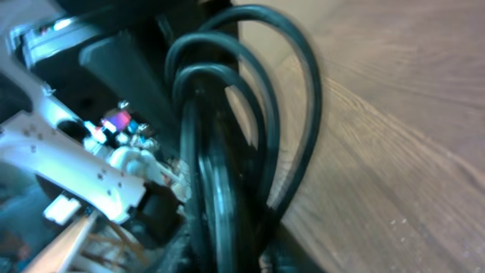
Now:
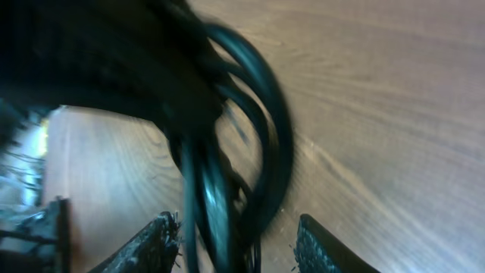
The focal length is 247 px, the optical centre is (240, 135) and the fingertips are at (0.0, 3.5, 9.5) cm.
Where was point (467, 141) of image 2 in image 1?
out of view
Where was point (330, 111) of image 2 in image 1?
[477, 116]
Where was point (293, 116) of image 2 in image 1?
[426, 125]
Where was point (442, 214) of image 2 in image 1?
out of view
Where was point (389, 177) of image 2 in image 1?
out of view
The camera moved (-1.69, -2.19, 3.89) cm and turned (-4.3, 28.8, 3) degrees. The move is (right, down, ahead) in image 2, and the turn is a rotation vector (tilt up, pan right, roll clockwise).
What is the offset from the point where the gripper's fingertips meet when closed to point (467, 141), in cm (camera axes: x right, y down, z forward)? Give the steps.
In image 1: out of view, so can't triangulate
Depth by eye ≈ 23.5 cm
Right of the camera ≈ 21.8 cm
Down from the camera ≈ 0.6 cm
From the fingertips = (right, down, depth) − fingertips = (21.8, 0.6, 23.5) − (0.0, 3.5, 9.5) = (21.8, -2.9, 14.0) cm
Between the fingers? no
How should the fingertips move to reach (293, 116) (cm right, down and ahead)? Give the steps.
In image 1: (426, 125)
Lens distortion: small, but there's too little parallax to triangulate reliably
Depth by eye ≈ 34.2 cm
Right of the camera = (x − centre x) × depth ÷ focal length = (293 − 240) × 34.2 ÷ 247 = 7.3 cm
Down from the camera = (y − centre y) × depth ÷ focal length = (116 − 135) × 34.2 ÷ 247 = -2.6 cm
From the fingertips = (right, down, depth) − fingertips = (7.3, -2.6, 34.2) − (0.0, 3.5, 9.5) = (7.3, -6.1, 24.7) cm
Between the fingers? no
